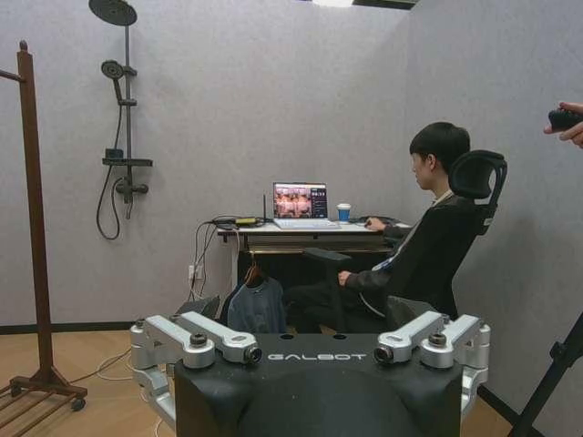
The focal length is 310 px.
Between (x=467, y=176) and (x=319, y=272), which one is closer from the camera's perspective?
(x=467, y=176)

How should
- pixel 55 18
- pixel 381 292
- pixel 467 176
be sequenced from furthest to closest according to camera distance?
pixel 55 18, pixel 381 292, pixel 467 176

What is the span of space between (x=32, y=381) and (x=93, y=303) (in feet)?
1.86

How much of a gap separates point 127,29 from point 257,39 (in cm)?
72.6

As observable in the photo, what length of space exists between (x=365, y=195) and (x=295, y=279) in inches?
29.52

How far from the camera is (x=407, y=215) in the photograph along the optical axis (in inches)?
80.90

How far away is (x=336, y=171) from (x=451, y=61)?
2.803ft

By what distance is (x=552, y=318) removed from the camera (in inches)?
43.09

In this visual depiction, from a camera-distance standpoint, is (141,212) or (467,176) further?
(141,212)

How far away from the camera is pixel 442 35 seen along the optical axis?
66.02 inches

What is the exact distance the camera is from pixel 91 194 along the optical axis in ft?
5.96

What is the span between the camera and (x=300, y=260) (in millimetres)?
1747

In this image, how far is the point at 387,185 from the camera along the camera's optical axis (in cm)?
210.0

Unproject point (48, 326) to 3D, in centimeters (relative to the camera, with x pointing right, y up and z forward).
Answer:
(-103.0, -46.6, 131.7)

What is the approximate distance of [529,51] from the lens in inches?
45.94

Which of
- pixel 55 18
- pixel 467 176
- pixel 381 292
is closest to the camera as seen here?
pixel 467 176

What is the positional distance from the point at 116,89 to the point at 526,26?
1936 millimetres

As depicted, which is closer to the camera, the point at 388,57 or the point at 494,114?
the point at 494,114

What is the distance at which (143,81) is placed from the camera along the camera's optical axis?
5.917 ft

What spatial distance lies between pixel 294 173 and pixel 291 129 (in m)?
0.27

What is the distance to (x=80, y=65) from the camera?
1746mm

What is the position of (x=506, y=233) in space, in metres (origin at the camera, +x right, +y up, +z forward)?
(0.892, -0.066, 1.279)

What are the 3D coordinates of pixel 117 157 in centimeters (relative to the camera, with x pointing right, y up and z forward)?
(-97.3, 34.4, 176.3)
